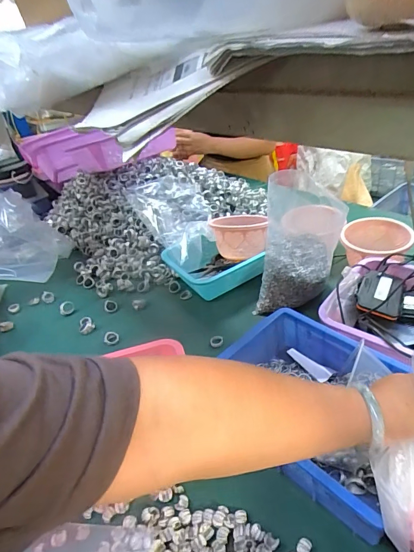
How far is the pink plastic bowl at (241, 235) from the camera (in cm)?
87.7
